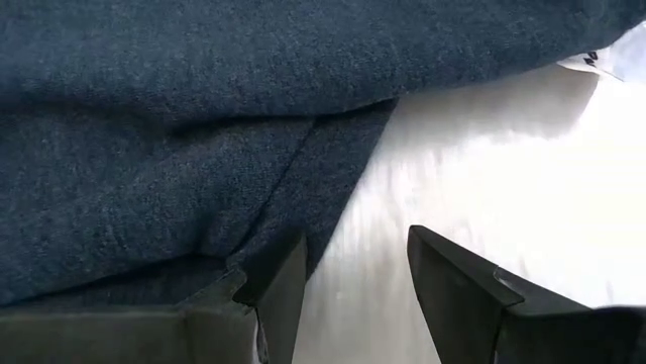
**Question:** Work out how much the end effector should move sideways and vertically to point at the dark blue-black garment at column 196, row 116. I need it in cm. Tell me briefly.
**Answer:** 5.6 centimetres left and 3.9 centimetres up in the tool frame.

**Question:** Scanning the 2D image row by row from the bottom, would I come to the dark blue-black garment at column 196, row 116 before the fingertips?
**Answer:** No.

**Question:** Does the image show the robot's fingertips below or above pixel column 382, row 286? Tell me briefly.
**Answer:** In the image, the robot's fingertips are above pixel column 382, row 286.

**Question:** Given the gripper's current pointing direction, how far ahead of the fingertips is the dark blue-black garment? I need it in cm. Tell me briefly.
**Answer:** I'd say 1.9 centimetres.

